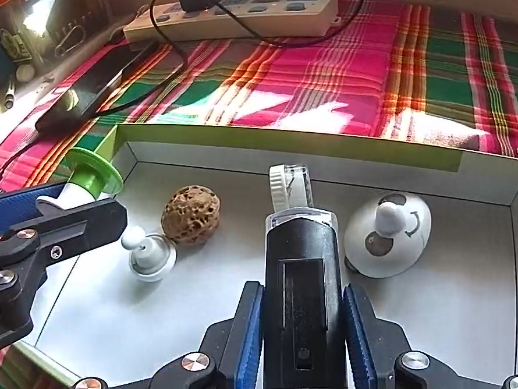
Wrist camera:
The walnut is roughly 2.6 cm across.
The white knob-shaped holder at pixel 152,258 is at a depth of 16.0 cm.
